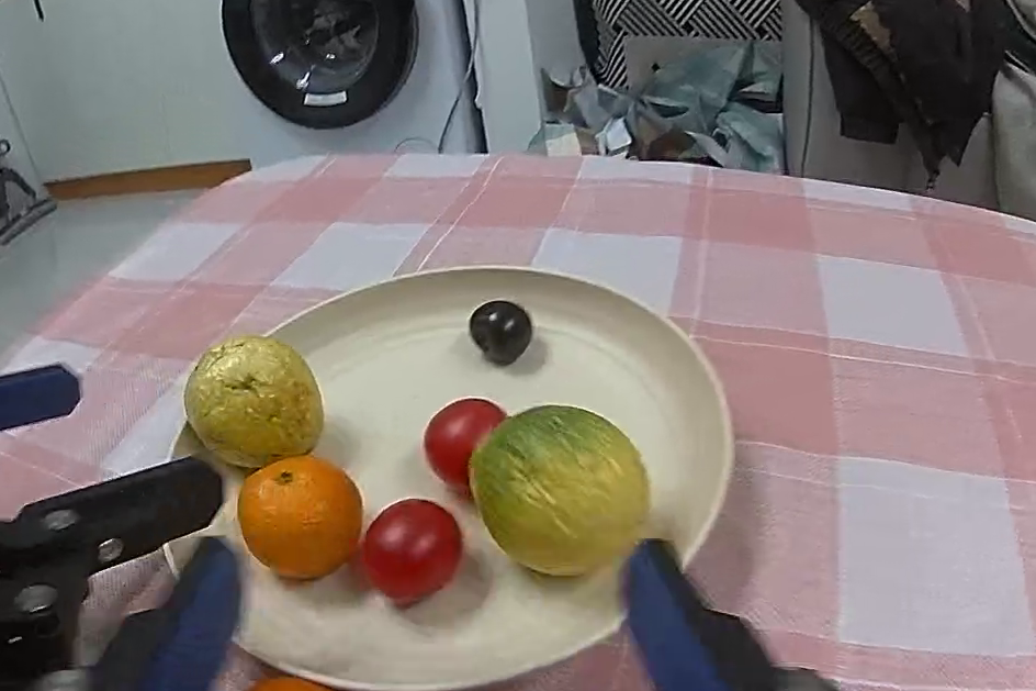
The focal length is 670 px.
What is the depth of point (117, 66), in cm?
189.0
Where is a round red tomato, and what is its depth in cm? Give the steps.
Location: (410, 548)
Edges: (366, 571), (458, 526)
Size in pixels = sqrt((458 - 366)^2 + (571 - 526)^2) = 102 px
Real size ≈ 3.0 cm
Distance = focal length * real size / size in pixels = 670 * 3.0 / 102 = 19.7 cm
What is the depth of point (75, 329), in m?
0.395
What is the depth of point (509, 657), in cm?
17.5
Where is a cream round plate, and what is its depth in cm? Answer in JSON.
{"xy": [392, 355], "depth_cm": 30.0}
